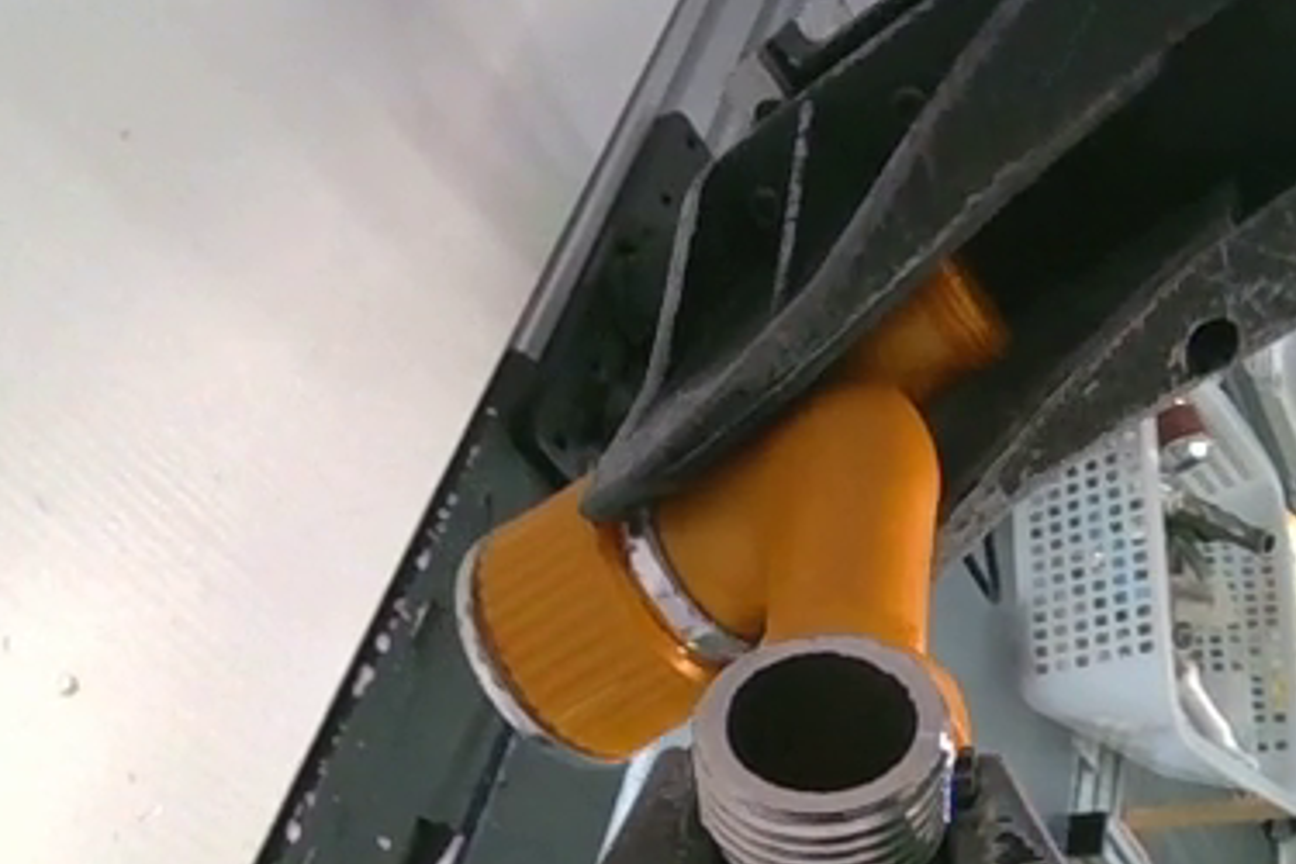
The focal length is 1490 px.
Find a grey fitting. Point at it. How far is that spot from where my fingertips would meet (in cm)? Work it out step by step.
Where the fingertips would meet: at (846, 781), depth ≈ 14.9 cm
Grey fitting: at (817, 727), depth ≈ 12.3 cm
Ahead = object depth - fingertip depth = 12.3 - 14.9 = -2.6 cm
Right of the fingertips ≈ -0.2 cm
Down from the fingertips ≈ -0.7 cm
Straight-line distance = √(ahead² + right² + down²) = √((-2.6)² + (-0.2)² + (-0.7)²) = 2.7 cm
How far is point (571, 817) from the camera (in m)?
0.521
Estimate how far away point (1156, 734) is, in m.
0.846
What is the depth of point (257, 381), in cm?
43.4
